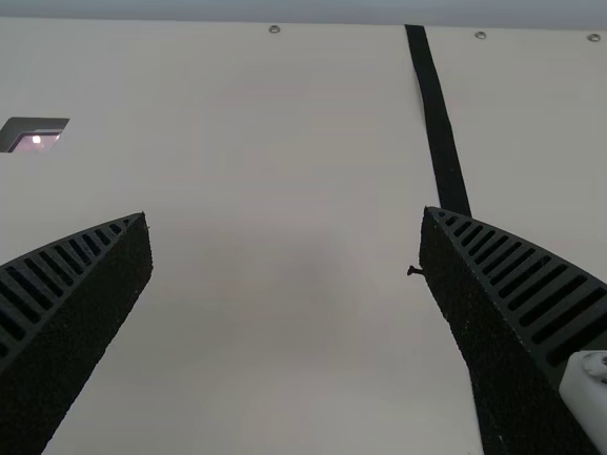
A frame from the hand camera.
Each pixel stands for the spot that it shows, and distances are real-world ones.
For the log: distance between the spot at <523, 65> and the spot at <545, 245>?
25.1 cm

Tell which is farther away: the spot at <400, 327> or the spot at <119, 9>.
the spot at <119, 9>

what depth is the spot at <558, 98> at
42.3 cm

how far past the spot at <523, 65> is the spot at <592, 20>, depth-wise
7.1 cm

For this image, determine the depth of the spot at <254, 214>.
33.1 cm

I need the actual distance from the spot at <119, 9> to the spot at <558, 98>, not the on-screen one.
54.9 cm

Camera-to-spot at <545, 245> range?
31.4 cm

If I drew a straight line from the spot at <592, 20> to the spot at <400, 327>, how long would it be?
52.7 cm

